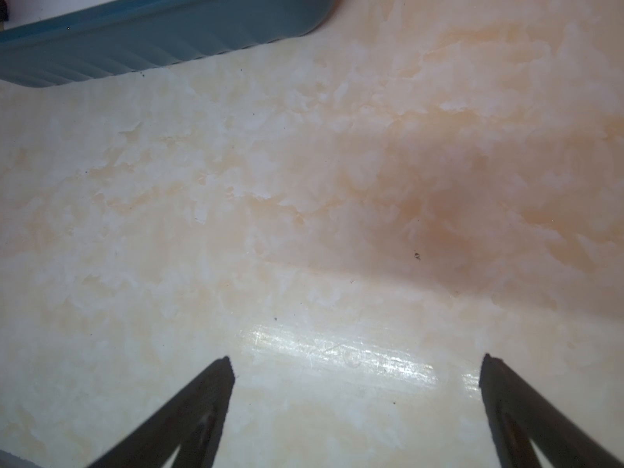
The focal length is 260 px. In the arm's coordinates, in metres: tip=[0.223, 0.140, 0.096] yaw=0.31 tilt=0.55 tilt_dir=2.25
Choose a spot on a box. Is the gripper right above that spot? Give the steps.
Box: pixel (140, 43)
Spot straight below the gripper: (380, 314)
Offset right in the picture: about -0.173 m
Offset up in the picture: about 0.181 m
Picture right, in the arm's axes = (cos(yaw), sin(yaw)) = (cos(0.31), sin(0.31)) = (0.952, 0.305)
Picture up, in the arm's axes = (-sin(yaw), cos(yaw)) = (-0.305, 0.952)
Move = offset right * picture right + offset up * picture up = -0.173 * (0.952, 0.305) + 0.181 * (-0.305, 0.952) = (-0.220, 0.120) m
New position = tip + move = (0.223, 0.140) + (-0.220, 0.120) = (0.003, 0.260) m
Length of the move = sqrt((-0.220)^2 + 0.120^2) = 0.251 m
Lined up (within 0.02 m)? 0.251 >= 0.02, so no
